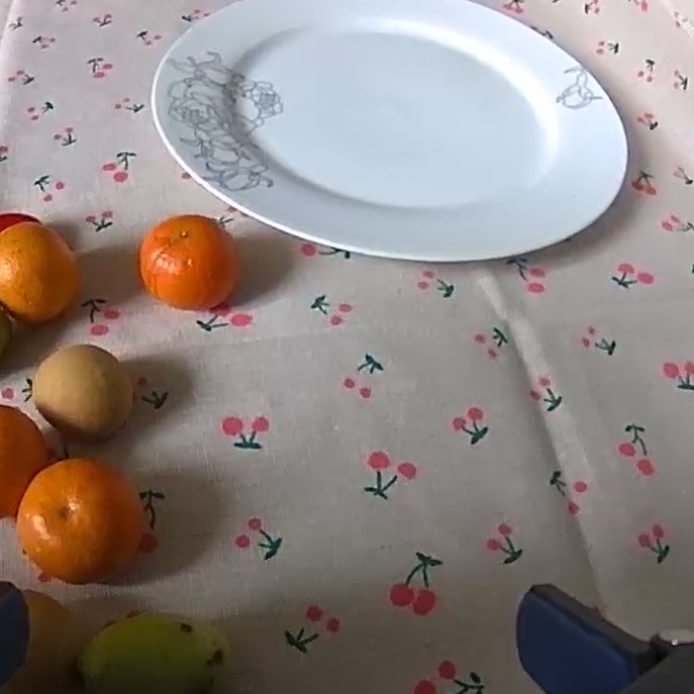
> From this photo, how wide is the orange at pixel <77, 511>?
1.3 in
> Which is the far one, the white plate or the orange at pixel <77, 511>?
The white plate
